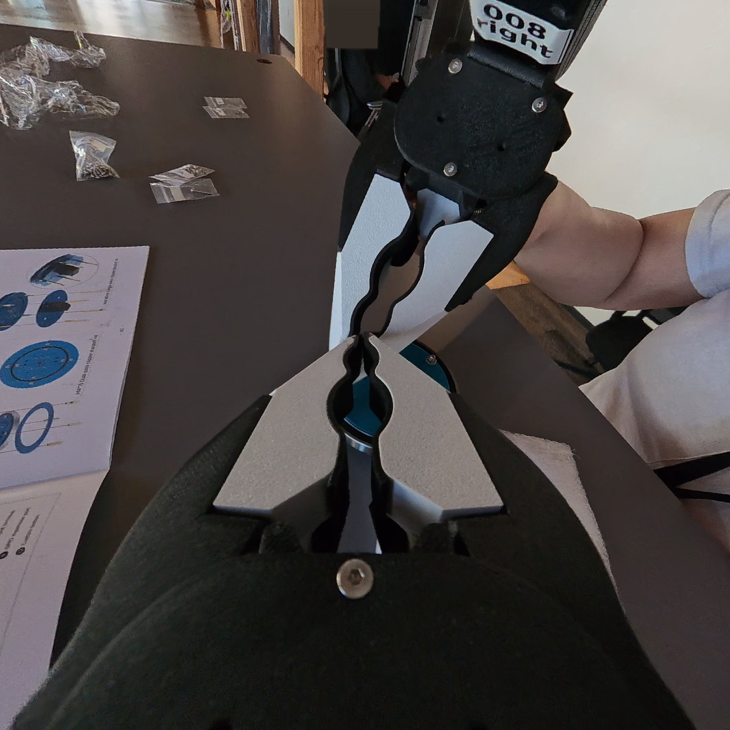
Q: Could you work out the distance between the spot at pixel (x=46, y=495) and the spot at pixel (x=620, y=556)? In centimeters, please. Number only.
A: 31.8
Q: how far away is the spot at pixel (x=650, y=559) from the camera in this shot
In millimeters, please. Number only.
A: 184
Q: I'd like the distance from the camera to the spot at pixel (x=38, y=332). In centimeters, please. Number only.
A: 21.3
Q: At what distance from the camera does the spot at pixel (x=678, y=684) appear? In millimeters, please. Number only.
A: 150
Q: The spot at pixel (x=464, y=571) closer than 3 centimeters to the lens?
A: No.
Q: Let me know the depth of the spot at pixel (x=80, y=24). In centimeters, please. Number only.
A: 386.1
